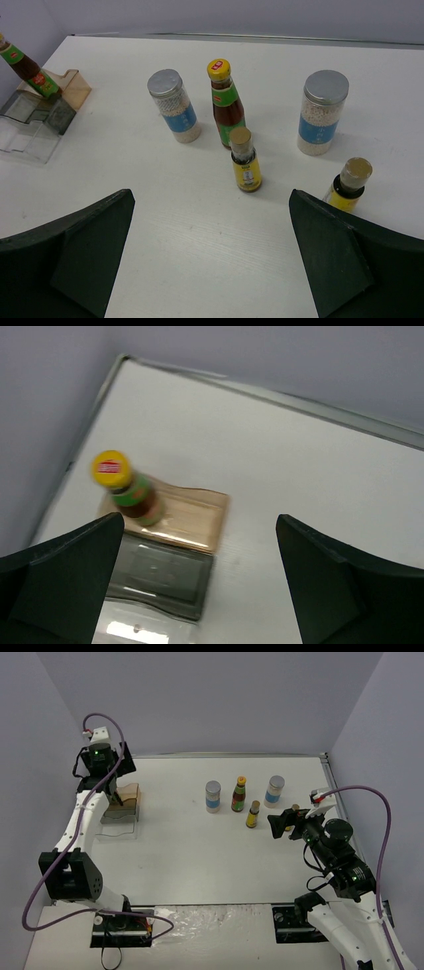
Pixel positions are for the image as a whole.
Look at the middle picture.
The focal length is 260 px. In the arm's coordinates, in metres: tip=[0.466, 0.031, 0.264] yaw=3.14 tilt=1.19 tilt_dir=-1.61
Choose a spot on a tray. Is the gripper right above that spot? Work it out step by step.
Tray: at (159, 571)
Going straight down, the gripper lands at: (191, 547)
Offset right in the picture ≈ -0.045 m
Offset up in the picture ≈ -0.029 m
Picture right, in the arm's axes = (cos(yaw), sin(yaw)) = (cos(3.14), sin(3.14)) = (-1.000, 0.002)
Picture up, in the arm's axes = (-sin(yaw), cos(yaw)) = (-0.002, -1.000)
Move = offset right × picture right + offset up × picture up = -0.045 × (-1.000, 0.002) + (-0.029) × (-0.002, -1.000) = (0.045, 0.029) m
Goal = tip + move = (0.466, 0.031) + (0.045, 0.029) = (0.511, 0.060) m
Distance to move = √(0.045² + 0.029²) = 0.054 m
Lined up (within 0.02 m)? 0.054 ≥ 0.02, so no
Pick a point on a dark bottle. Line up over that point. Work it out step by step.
Dark bottle: at (132, 495)
Going straight down, the gripper lands at: (191, 547)
Offset right in the picture ≈ -0.061 m
Offset up in the picture ≈ 0.042 m
Picture right, in the arm's axes = (cos(yaw), sin(yaw)) = (cos(3.14), sin(3.14)) = (-1.000, 0.002)
Picture up, in the arm's axes = (-sin(yaw), cos(yaw)) = (-0.002, -1.000)
Move = offset right × picture right + offset up × picture up = -0.061 × (-1.000, 0.002) + 0.042 × (-0.002, -1.000) = (0.061, -0.042) m
Goal = tip + move = (0.466, 0.031) + (0.061, -0.042) = (0.527, -0.011) m
Distance to move = √(0.061² + (-0.042)²) = 0.074 m
Already lined up (within 0.02 m)? 0.074 ≥ 0.02, so no
